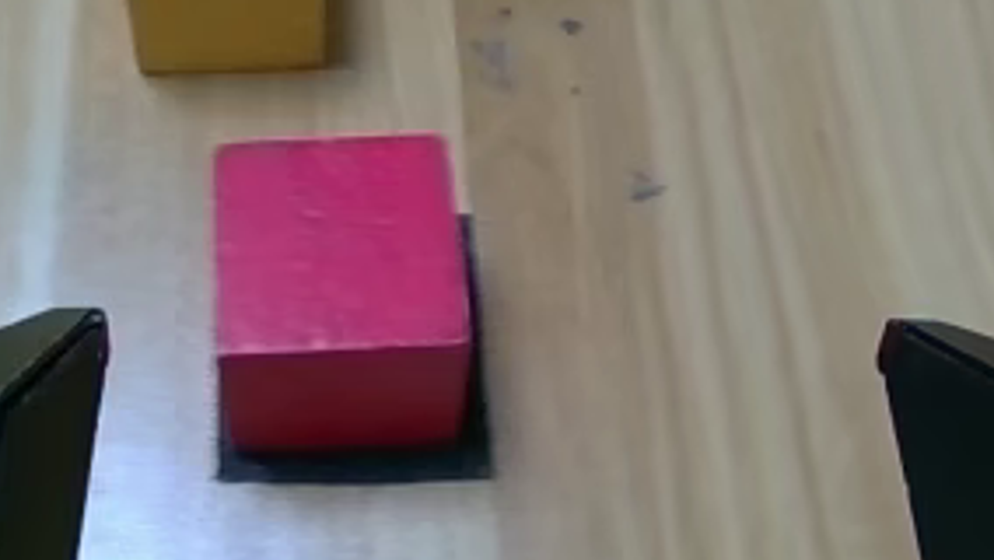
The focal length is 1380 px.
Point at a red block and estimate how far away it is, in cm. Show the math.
Location: (341, 285)
Edge pixels: (334, 139), (350, 450)
Size in the image = √((350 − 334)² + (450 − 139)²) = 311 px
Actual size ≈ 5.4 cm
Depth = focal length × actual size / size in the image = 1380 × 5.4 / 311 = 24.0 cm
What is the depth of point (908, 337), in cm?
12.6
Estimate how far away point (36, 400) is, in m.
0.106
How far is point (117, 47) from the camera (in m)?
0.289
